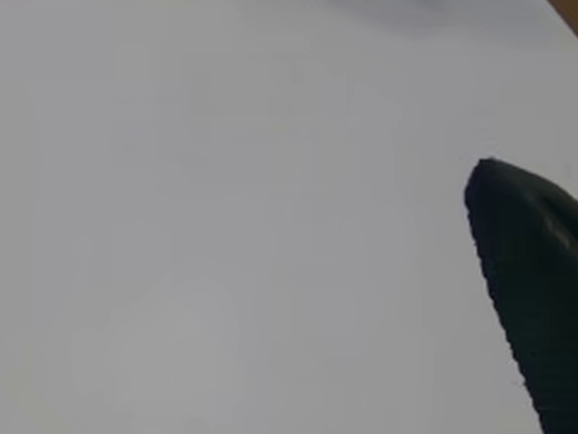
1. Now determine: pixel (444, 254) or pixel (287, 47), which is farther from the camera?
Pixel (287, 47) is the more distant one.
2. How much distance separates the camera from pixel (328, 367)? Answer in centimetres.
That's 29.1 centimetres.
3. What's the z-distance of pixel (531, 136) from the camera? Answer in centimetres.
About 43.6 centimetres.
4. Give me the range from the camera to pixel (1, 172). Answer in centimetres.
It's 32.1 centimetres away.
